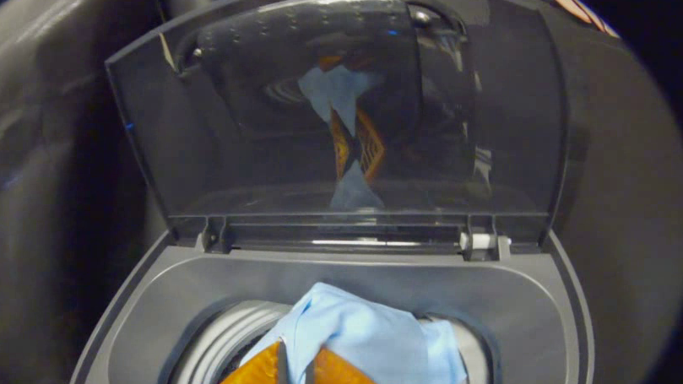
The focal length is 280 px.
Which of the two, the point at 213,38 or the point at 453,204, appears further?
the point at 453,204

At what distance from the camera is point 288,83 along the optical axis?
0.525 feet

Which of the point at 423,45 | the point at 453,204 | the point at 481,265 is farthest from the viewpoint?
the point at 453,204

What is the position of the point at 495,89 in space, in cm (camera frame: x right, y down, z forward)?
(9.9, -7.8, 14.4)

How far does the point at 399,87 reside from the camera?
0.509 feet

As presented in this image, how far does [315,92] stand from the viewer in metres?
0.163

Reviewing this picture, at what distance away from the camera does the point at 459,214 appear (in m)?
0.188

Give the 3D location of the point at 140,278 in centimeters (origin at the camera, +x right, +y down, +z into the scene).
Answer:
(-16.2, 7.5, 17.1)

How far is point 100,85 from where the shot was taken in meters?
0.208

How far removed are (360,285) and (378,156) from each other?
10.2 cm

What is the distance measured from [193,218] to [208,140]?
0.272 ft

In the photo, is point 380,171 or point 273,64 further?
point 380,171

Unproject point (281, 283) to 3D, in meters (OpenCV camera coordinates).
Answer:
(-0.044, 0.079, 0.193)

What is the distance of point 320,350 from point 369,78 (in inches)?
6.80

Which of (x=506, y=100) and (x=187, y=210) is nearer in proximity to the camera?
(x=506, y=100)

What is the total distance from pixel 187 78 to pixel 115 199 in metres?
0.200

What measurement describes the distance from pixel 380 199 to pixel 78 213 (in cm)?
29.6

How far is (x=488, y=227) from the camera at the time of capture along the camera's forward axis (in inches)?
7.24

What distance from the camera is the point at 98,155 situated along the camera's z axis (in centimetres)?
21.8

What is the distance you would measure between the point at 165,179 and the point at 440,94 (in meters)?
0.229

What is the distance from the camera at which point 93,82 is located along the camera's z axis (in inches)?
7.81

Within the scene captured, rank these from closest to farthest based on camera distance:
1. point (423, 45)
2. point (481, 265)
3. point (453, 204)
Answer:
point (423, 45) → point (481, 265) → point (453, 204)

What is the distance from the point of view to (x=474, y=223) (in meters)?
0.186
